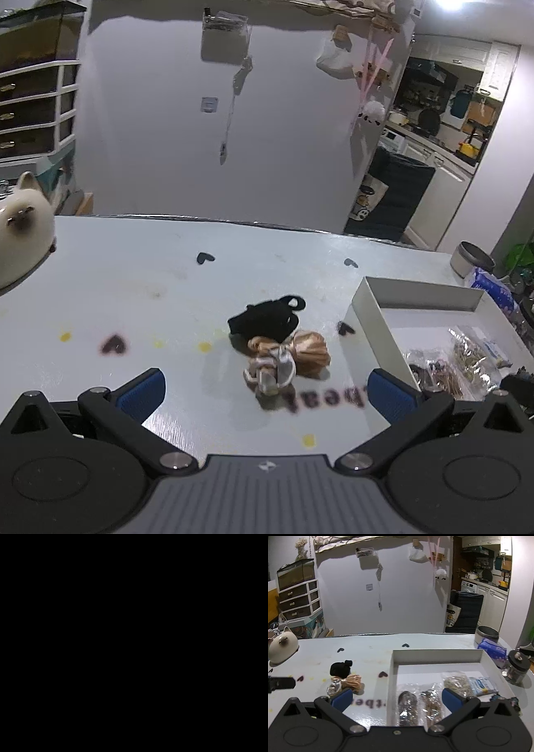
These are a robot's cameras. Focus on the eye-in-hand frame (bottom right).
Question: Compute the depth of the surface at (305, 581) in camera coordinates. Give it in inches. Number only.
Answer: 31.9

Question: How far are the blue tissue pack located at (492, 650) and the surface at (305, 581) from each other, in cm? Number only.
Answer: 126.4

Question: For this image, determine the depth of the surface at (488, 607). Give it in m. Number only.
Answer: 1.979

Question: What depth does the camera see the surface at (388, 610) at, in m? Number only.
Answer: 1.197

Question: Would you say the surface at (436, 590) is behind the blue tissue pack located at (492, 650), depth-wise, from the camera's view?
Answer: yes

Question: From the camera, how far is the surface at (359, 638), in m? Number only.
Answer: 0.600

